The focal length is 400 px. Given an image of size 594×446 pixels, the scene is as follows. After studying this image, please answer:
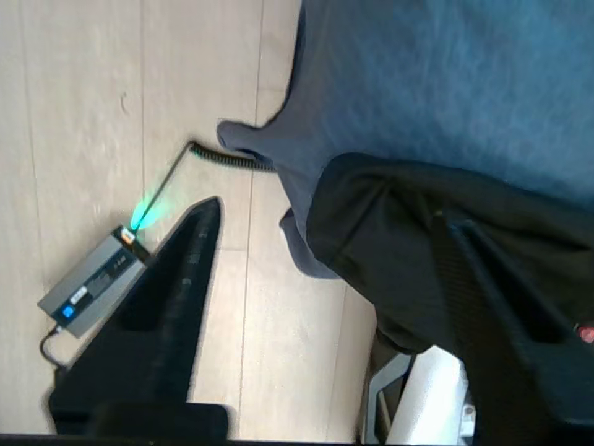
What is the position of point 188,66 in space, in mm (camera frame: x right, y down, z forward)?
(-189, -270, 692)

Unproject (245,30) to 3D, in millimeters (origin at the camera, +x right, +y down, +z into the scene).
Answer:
(-87, -325, 678)

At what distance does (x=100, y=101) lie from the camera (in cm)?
70.3

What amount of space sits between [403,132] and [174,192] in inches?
24.86

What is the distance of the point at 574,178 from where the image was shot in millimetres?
172

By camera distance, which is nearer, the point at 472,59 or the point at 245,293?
the point at 472,59

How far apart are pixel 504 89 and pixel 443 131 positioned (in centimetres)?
2.8

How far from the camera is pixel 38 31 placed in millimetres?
675

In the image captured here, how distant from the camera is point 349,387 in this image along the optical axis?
87.6 cm

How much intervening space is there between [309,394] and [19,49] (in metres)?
0.87

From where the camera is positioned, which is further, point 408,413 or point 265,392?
point 265,392

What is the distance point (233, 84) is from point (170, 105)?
11.8 cm

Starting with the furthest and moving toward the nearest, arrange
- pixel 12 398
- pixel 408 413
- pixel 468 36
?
pixel 12 398 > pixel 408 413 > pixel 468 36

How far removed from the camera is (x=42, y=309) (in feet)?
2.52

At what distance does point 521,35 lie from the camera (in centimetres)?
15.4

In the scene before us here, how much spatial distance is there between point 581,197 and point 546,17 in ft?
0.26

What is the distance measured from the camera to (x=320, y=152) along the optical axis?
0.21 m

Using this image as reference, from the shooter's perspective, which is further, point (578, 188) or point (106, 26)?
point (106, 26)

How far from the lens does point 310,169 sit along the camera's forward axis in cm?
22.2

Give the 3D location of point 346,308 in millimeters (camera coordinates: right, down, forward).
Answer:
(101, 177, 828)

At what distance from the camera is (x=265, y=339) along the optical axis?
0.85 meters

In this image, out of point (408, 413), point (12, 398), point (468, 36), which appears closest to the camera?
point (468, 36)

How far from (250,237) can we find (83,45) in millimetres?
443
